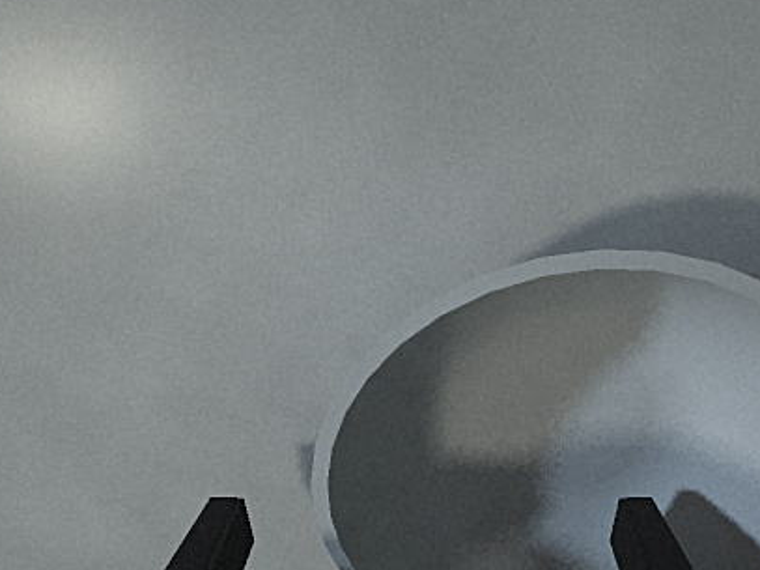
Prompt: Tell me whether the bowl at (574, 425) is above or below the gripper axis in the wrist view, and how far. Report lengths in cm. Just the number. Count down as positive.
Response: -1.5

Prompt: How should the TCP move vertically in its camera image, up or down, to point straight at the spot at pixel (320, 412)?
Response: up

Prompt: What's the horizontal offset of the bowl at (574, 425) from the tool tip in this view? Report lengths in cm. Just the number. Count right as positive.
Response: 3.3

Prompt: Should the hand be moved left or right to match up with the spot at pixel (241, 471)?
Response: left

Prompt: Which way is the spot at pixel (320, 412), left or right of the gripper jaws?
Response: left

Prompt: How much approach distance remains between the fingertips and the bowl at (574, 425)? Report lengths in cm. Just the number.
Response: 1.4

